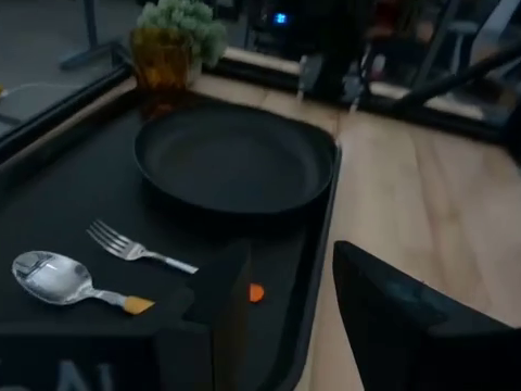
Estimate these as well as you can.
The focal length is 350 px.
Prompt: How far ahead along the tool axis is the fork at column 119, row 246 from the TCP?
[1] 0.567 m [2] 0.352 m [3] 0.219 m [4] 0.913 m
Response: 3

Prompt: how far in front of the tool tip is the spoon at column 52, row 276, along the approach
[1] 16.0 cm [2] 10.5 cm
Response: 1

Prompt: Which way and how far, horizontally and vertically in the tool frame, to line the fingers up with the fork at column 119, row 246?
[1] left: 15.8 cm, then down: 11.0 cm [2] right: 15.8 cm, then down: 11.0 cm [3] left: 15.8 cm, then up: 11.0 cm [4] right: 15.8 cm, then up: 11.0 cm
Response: 1

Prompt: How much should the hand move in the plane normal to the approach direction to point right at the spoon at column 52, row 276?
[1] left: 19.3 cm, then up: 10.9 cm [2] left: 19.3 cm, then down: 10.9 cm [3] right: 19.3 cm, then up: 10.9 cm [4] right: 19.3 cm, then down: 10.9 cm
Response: 2

